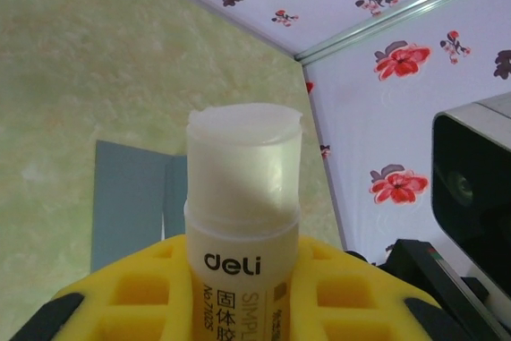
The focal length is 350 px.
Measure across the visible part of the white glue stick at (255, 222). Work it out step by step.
Real size ≈ 2.3 cm
Edge pixels: (185, 221), (298, 223)
Size in the image = √((298 − 185)² + (223 − 221)²) = 113 px
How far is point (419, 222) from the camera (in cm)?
71.7
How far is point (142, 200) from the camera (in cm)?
40.4
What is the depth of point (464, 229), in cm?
10.3
